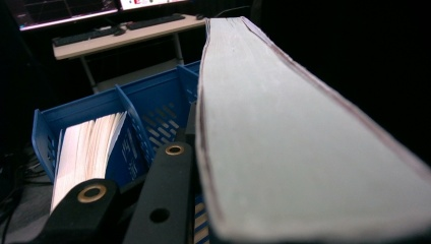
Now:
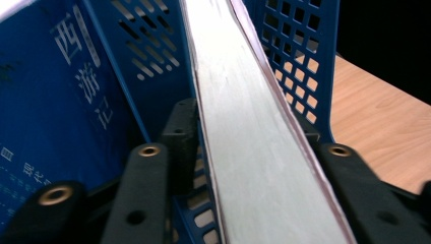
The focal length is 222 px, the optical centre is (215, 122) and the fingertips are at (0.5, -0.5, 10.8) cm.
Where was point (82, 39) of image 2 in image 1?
[131, 146]
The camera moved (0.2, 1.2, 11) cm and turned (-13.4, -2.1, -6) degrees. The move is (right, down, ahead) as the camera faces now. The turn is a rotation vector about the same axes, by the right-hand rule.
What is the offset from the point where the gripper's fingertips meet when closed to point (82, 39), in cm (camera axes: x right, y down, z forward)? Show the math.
Same point in image 1: (131, 146)
Lens distortion: small
With the camera's turn undone = (131, 146) rotated by (13.4, 2.1, 6) degrees = (140, 85)
Parallax in x = 140 - 82 = 58 px
Pixels from centre = 140 - 215 = -75 px
Depth = (focal length * move right - pixels from centre * move ahead) / parallax = (222 * 0.2 - (-75) * 11) / 58 = (44.4 - (-825)) / 58 = 869.4 / 58 = 15.0 cm
Right of the camera = (x - centre x) * depth / focal length = (82 - 215) * 15.0 / 222 = -9.0 cm
Down from the camera = (y - centre y) * depth / focal length = (39 - 122) * 15.0 / 222 = -5.6 cm
From the fingertips = (right, down, depth) - fingertips = (-9.0, -5.6, 15.0) - (0.5, -0.5, 10.8) = (-9.5, -5.1, 4.2) cm
Would closing now pinch that exact spot? no
